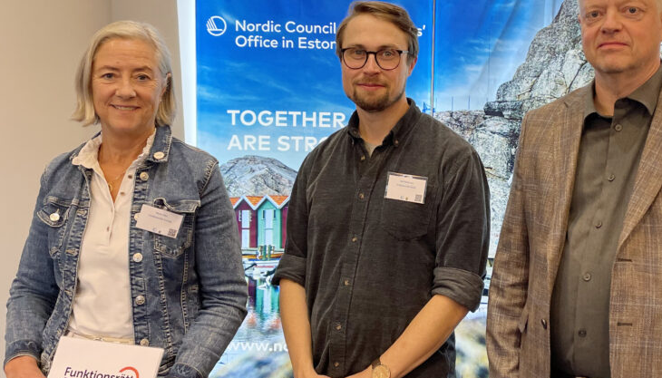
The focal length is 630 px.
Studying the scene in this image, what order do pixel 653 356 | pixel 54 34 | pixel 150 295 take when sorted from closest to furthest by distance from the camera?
pixel 653 356 → pixel 150 295 → pixel 54 34

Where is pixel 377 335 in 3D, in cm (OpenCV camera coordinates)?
(13, 40, 172)

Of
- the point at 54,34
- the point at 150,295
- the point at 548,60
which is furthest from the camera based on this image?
the point at 54,34

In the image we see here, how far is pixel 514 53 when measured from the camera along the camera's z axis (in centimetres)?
298

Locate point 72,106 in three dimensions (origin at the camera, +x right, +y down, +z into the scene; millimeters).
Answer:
(-1502, -484, 3808)

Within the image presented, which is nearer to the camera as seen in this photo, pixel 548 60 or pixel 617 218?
pixel 617 218

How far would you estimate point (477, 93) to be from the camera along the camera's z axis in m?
3.02

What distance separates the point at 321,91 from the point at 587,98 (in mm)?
1718

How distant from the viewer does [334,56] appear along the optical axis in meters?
3.07

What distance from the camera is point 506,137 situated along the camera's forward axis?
3.02 m

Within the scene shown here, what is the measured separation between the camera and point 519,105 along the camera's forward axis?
2994 millimetres

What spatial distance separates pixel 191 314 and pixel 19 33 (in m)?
2.71

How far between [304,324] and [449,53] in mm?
1706

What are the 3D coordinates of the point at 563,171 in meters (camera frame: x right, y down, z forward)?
(0.56, -0.04, 1.47)

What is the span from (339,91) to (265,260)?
900 mm

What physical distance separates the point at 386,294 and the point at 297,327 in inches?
11.5

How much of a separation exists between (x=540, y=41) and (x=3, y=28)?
2.88m

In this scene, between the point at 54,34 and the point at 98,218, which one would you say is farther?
the point at 54,34

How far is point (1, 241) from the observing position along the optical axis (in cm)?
369

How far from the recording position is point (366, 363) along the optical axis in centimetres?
172

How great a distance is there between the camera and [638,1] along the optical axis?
4.42ft

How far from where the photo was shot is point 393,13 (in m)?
1.75

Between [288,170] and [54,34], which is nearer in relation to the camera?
[288,170]
